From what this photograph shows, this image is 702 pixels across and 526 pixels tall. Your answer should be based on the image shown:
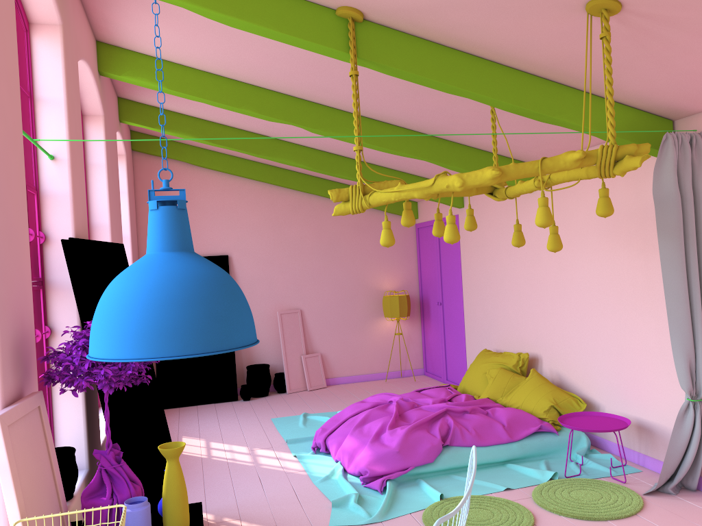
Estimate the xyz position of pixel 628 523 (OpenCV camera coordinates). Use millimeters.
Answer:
(1952, 1787, 4279)

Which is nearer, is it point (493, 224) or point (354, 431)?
point (354, 431)

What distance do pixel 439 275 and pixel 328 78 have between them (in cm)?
472

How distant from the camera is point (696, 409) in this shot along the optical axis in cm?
464

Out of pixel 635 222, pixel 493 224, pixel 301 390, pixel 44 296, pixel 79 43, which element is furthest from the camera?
pixel 301 390

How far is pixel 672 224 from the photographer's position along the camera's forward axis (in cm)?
454

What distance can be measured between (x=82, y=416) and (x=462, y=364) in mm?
6027

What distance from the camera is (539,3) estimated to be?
355 cm

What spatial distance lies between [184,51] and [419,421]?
3967mm

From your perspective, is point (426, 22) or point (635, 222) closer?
point (426, 22)

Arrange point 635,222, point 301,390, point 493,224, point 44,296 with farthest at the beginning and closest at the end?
1. point 301,390
2. point 493,224
3. point 635,222
4. point 44,296

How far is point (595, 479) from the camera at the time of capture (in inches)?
203

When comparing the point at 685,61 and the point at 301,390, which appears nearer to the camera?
the point at 685,61

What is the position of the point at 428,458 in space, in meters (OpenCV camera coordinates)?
(0.68, 1.67, 5.38)

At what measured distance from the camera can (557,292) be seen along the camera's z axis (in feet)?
21.3

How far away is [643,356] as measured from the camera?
5.32 metres

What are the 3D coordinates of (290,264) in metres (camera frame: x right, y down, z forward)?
(-0.97, -0.10, 9.76)

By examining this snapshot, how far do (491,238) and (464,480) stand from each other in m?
3.49

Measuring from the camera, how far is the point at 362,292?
1008 cm

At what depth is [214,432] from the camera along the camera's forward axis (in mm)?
7370

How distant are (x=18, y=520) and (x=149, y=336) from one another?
993 mm

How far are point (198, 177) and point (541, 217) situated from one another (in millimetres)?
6989

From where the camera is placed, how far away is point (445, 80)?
4315 mm
